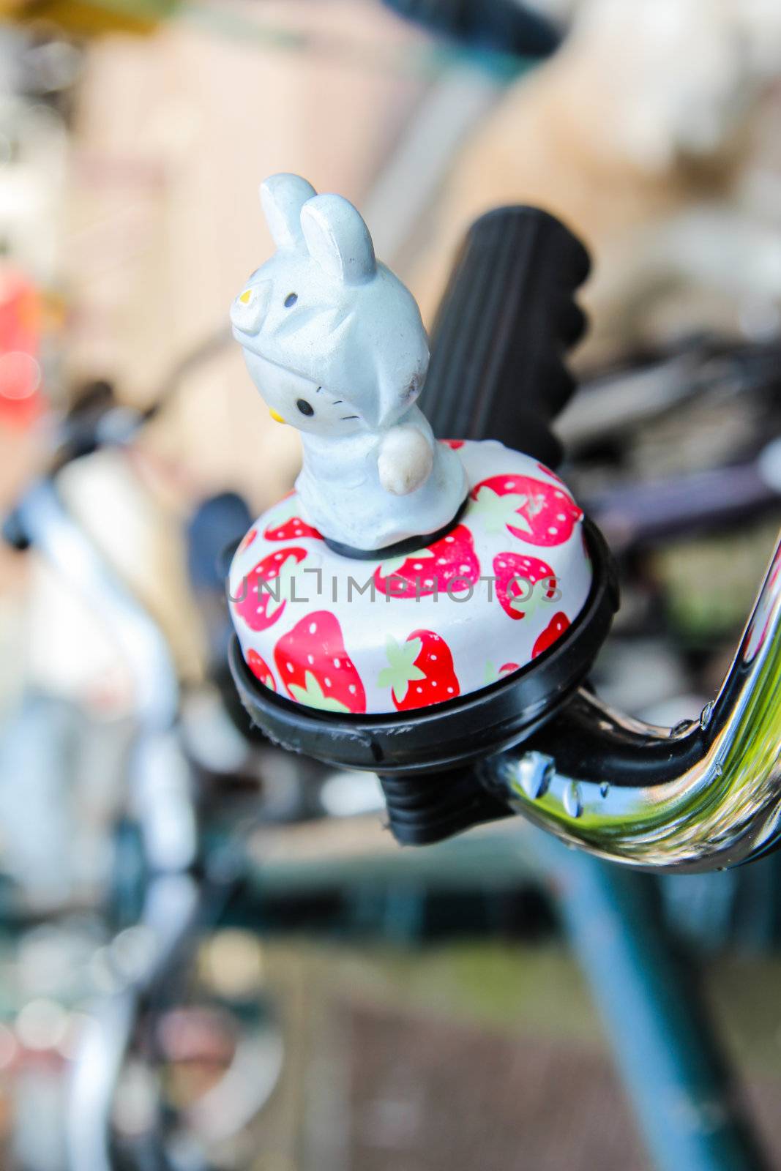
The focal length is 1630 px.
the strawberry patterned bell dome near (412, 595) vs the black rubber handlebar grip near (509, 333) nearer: strawberry patterned bell dome
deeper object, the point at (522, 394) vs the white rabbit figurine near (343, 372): point at (522, 394)
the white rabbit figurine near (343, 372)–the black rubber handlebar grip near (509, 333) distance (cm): 10
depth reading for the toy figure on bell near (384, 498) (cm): 23
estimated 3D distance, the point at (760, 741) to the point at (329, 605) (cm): 6
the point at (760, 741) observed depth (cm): 23
